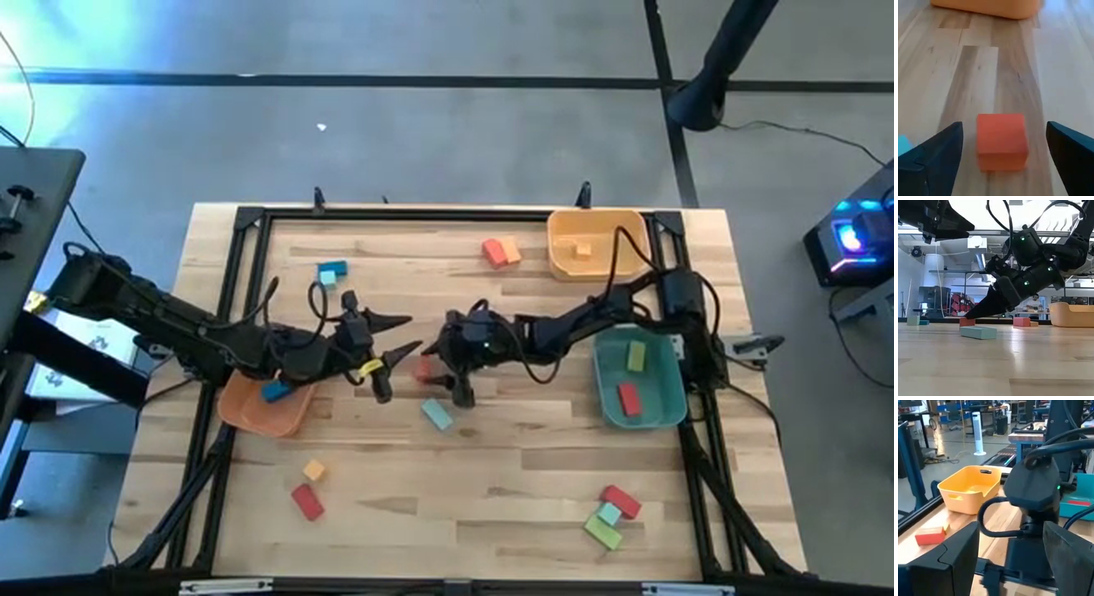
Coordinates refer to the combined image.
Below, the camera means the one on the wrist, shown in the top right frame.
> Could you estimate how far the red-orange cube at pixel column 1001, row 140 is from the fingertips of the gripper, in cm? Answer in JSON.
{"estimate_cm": 0.8}
